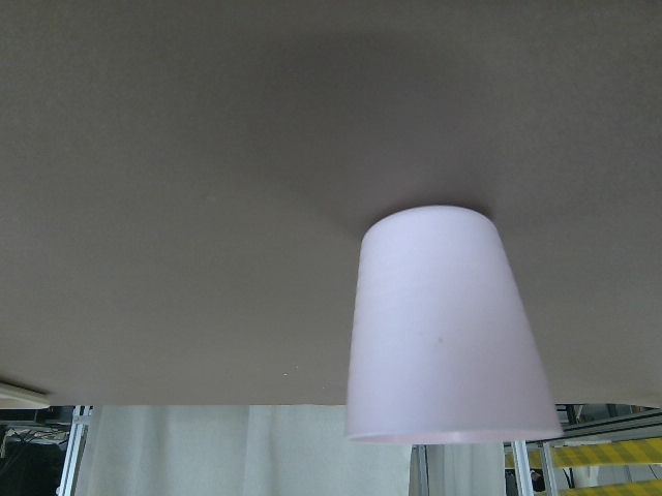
the point at (548,244) distance from lens ... 0.221 meters
viewer distance to the point at (509,35) ... 0.115 meters
sensor-to-point at (574,260) distance ... 0.239 meters
the point at (92,250) distance to camera ... 0.221 meters
closest between the point at (411,333) and the point at (77,319) ... The point at (411,333)
depth to the point at (457,352) ... 0.150 meters
measured distance the point at (574,260) to the point at (77,319) ... 0.303 meters
